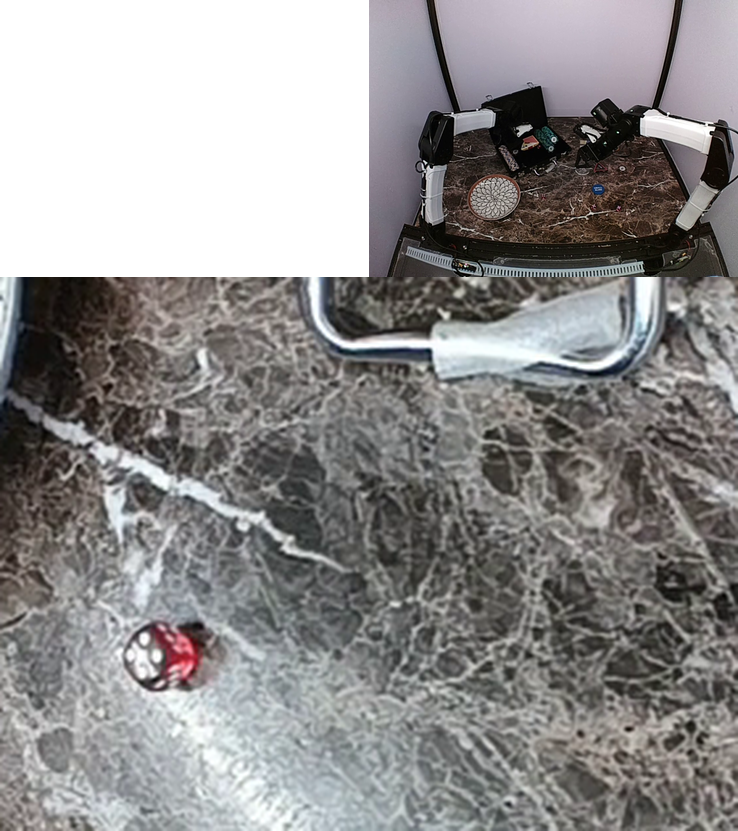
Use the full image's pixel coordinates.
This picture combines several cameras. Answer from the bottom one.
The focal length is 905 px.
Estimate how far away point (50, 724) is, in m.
0.28
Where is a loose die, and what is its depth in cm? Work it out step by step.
Position in the image: (162, 655)
Endpoints: (163, 623), (163, 689)
Size in pixels = 689 - 623 = 66 px
Physical size ≈ 1.9 cm
Distance from the camera = focal length * physical size / size in pixels = 905 * 1.9 / 66 = 26.1 cm
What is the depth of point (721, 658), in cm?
22.4
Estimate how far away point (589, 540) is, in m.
0.23
